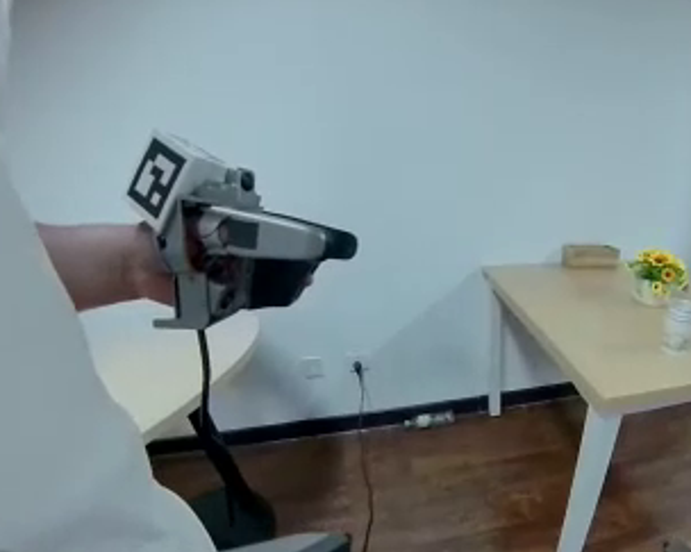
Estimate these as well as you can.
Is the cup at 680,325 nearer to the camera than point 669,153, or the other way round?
The cup at 680,325
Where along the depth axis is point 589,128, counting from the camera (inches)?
46.7 inches
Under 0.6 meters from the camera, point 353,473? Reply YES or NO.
NO
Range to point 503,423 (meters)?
1.410 meters
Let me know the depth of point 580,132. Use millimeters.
1197 millimeters
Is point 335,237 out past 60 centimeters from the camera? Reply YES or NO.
NO
